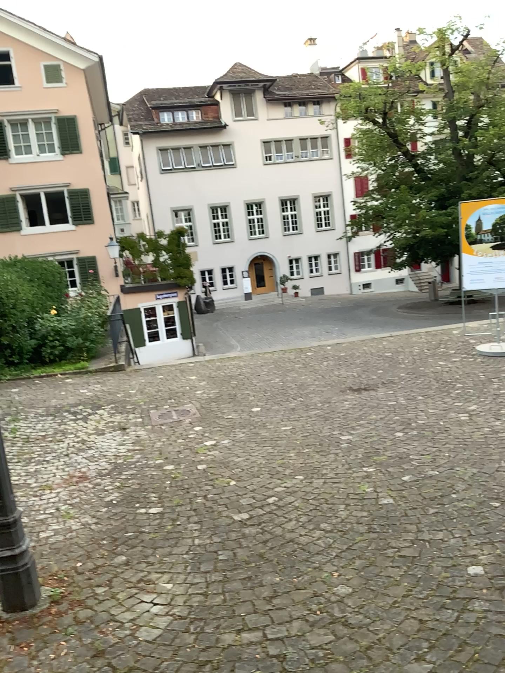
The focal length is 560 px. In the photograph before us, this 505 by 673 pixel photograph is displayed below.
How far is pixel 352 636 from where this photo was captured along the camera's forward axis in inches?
95.1

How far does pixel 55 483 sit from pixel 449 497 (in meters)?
3.18

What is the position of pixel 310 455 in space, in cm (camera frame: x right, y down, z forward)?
(49, 103, 480)

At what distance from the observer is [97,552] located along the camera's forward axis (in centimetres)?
343

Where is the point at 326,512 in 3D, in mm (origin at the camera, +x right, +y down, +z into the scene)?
(472, 1158, 3652)

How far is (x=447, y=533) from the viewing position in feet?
10.4

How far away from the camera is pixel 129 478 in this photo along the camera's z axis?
4.72m

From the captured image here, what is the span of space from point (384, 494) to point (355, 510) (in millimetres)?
300

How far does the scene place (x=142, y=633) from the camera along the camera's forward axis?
2.57 meters

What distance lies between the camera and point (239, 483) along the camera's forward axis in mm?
4320

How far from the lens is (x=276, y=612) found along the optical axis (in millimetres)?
2643

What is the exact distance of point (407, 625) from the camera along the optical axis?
244cm

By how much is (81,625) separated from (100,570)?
518mm

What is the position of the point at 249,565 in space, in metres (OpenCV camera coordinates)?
(-0.02, 1.27, 3.09)

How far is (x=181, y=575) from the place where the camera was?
120 inches
